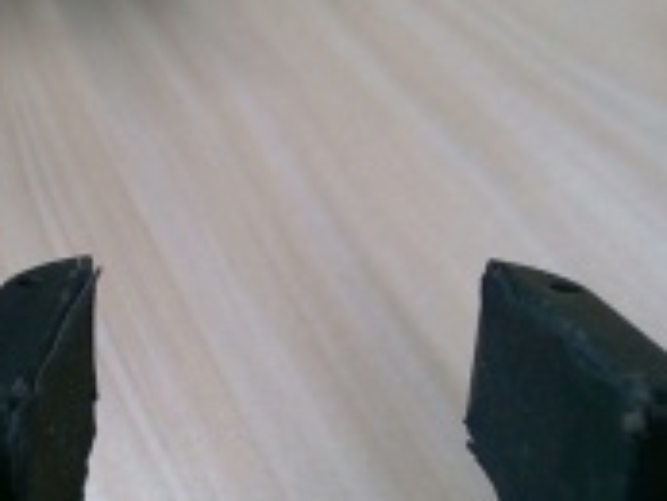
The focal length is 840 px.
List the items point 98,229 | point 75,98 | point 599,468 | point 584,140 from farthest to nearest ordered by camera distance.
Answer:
point 75,98
point 98,229
point 584,140
point 599,468

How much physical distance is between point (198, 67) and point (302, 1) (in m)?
0.039

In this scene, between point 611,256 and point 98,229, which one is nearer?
point 611,256

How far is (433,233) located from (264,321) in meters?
0.047

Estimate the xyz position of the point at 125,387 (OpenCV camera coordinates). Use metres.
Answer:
(-0.054, 0.035, 0.210)

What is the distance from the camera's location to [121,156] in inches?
10.00

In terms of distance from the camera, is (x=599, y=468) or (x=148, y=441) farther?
(x=148, y=441)

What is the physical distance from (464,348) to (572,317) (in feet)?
0.352

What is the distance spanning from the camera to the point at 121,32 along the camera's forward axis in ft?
0.938

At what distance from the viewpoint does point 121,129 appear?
0.260 meters

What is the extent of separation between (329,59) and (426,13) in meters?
0.031

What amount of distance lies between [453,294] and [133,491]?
0.292ft

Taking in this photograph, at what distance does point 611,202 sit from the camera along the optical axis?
0.678 feet

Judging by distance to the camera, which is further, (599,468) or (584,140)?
(584,140)

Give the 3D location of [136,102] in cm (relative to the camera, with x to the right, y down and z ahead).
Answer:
(-6.4, -4.8, 26.5)

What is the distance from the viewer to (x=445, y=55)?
24.3 centimetres

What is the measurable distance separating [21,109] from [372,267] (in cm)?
14.4

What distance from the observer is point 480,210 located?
0.703 ft

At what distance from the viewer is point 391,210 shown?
0.724ft

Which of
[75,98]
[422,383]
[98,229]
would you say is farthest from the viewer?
[75,98]

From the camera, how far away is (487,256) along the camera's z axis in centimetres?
20.7

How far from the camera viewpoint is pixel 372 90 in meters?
0.243

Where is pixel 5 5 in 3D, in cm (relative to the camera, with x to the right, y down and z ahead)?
(-12.8, -9.6, 31.4)
